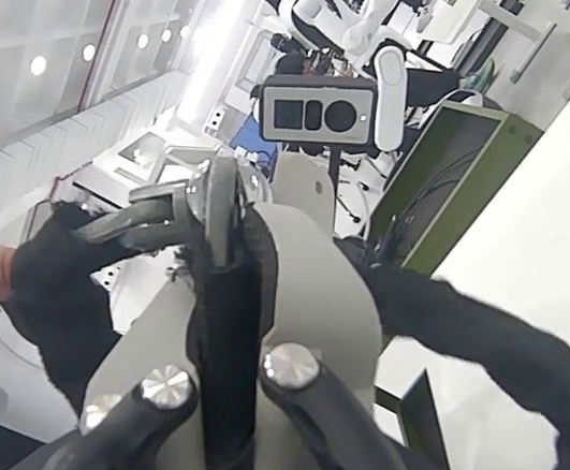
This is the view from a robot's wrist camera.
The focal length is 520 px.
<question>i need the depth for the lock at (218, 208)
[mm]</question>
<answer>113 mm</answer>
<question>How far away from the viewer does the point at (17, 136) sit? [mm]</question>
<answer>5094 mm</answer>
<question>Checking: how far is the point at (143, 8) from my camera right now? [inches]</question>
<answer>224.1 in</answer>
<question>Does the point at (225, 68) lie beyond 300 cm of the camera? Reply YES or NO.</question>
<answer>YES</answer>
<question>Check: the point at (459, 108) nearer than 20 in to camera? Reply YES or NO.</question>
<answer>NO</answer>
